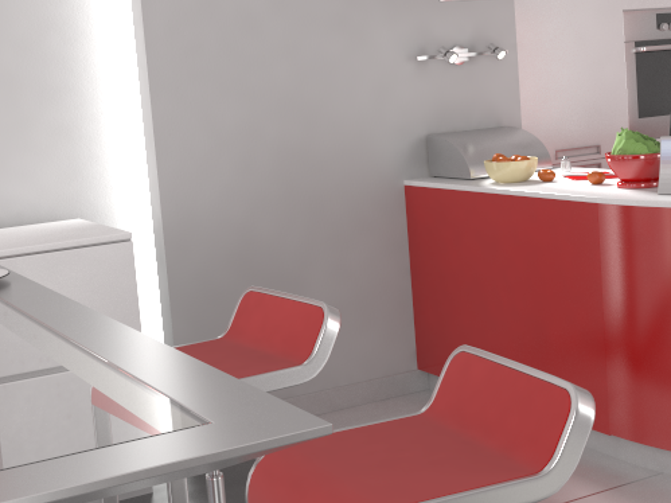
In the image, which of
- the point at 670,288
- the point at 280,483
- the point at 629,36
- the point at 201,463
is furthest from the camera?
the point at 629,36

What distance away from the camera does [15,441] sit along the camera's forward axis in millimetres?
1216

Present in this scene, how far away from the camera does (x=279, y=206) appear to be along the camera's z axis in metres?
4.60

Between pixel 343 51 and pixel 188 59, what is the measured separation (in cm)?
65

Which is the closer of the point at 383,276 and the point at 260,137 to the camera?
the point at 260,137

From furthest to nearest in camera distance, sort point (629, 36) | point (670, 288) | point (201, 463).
point (629, 36) > point (670, 288) > point (201, 463)

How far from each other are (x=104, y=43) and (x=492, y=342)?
5.98 ft

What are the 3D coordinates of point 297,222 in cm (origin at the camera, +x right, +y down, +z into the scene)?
(-15, -11, 464)

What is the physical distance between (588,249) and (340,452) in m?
2.15

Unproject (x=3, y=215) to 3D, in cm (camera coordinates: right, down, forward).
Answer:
(-119, -13, 433)

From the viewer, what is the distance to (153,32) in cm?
430

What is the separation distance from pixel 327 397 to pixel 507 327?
836 millimetres

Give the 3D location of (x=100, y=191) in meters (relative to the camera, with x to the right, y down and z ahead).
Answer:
(-0.88, -0.22, 4.48)

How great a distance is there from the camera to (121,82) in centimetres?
448

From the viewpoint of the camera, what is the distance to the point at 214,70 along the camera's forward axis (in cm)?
442

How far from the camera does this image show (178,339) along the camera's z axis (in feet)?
14.6

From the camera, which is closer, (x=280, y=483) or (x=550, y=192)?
(x=280, y=483)

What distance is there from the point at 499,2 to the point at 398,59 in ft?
1.83

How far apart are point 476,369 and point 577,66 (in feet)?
11.3

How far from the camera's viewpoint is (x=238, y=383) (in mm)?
1369

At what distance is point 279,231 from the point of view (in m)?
4.61

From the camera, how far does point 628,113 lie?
5.38m

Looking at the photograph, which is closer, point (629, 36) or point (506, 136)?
point (506, 136)
